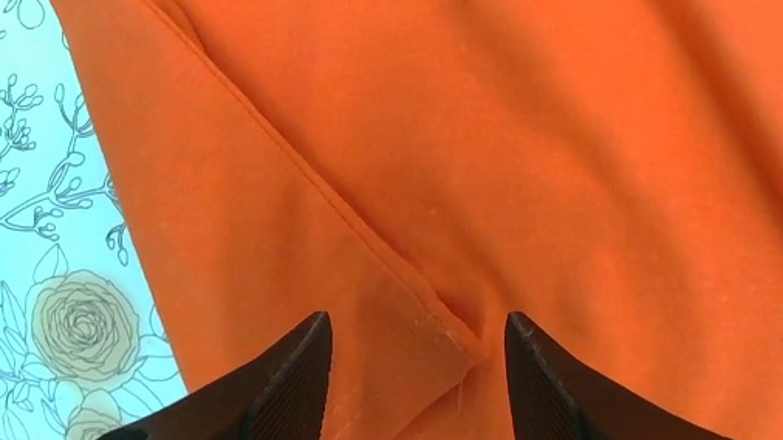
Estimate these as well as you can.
Taking the floral cloth at (47, 350) as reference, the orange cloth at (418, 103) appears on the right side in the photo.
For the floral cloth at (47, 350) versus the orange cloth at (418, 103) in the camera frame, the vertical direction is down.
